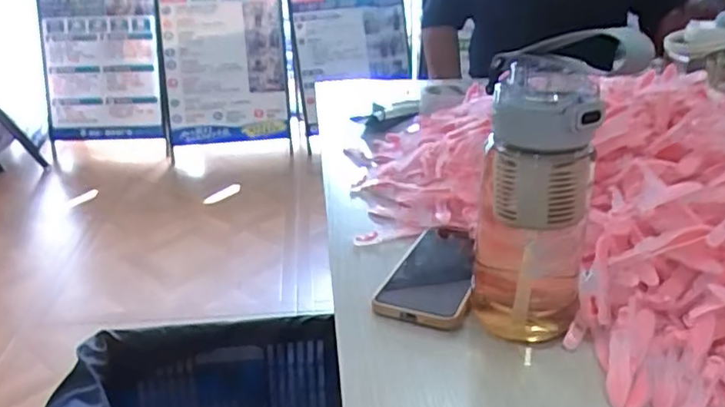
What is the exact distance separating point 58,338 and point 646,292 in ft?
5.465

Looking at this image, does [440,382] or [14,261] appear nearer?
[440,382]

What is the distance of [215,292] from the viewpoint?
189.0cm

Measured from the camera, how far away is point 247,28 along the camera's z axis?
2.784 meters

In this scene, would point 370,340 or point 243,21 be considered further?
point 243,21

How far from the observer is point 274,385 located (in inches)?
45.03

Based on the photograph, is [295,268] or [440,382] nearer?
[440,382]

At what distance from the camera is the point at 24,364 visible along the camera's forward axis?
5.055 ft

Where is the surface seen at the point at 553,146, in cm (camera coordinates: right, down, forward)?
(12.6, -3.8, 41.3)

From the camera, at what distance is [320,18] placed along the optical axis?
92.63 inches

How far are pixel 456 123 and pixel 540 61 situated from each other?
13.97 inches

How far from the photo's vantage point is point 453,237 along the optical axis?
64.0 centimetres

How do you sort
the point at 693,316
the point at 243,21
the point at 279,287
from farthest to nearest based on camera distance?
1. the point at 243,21
2. the point at 279,287
3. the point at 693,316

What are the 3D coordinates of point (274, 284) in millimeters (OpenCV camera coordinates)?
(-271, 250, 1906)

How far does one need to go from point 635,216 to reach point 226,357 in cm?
80.9

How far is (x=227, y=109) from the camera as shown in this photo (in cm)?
285.3

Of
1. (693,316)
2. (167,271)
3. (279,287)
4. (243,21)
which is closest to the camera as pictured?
(693,316)

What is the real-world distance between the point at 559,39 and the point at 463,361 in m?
0.241

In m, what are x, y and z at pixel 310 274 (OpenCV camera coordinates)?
(-0.159, 0.219, 1.903)

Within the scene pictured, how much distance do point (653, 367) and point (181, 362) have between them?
874 millimetres

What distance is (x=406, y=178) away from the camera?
0.753 metres

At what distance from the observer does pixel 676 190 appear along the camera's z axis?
0.508m

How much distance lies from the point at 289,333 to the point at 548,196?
0.748 meters
